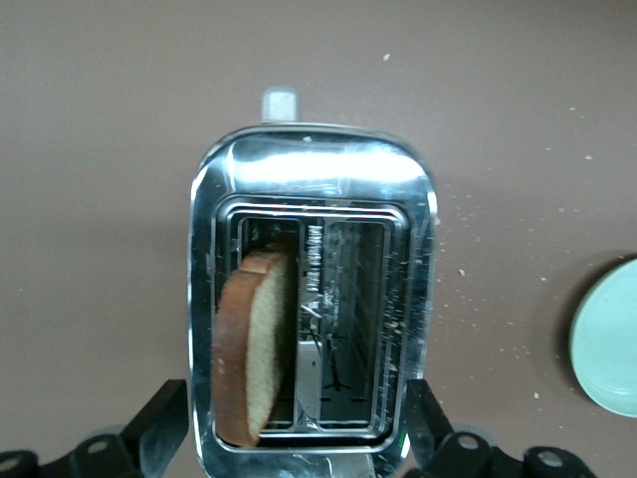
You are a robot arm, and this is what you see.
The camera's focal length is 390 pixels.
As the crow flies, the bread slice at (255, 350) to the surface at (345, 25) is 0.332 m.
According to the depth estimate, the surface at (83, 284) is 0.407 m from the camera.
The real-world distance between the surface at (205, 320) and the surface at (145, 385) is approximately 0.259 m.
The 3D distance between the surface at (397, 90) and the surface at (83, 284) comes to 0.389 m.
